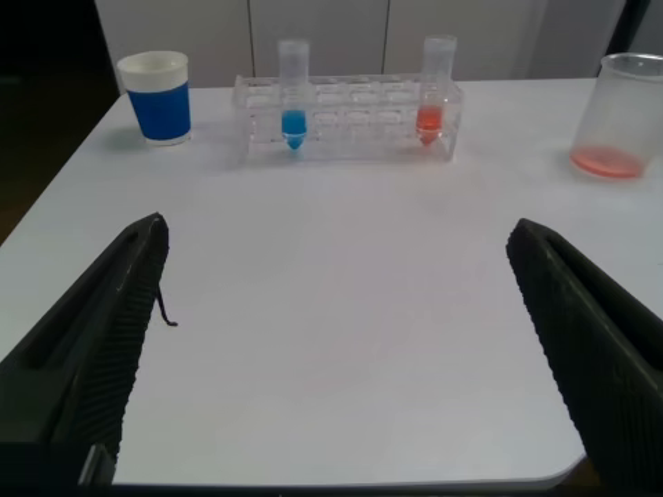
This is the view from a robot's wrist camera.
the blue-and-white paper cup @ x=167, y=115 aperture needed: 6.4 cm.
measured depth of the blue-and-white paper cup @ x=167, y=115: 51.0 cm.
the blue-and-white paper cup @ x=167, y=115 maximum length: 10.8 cm.
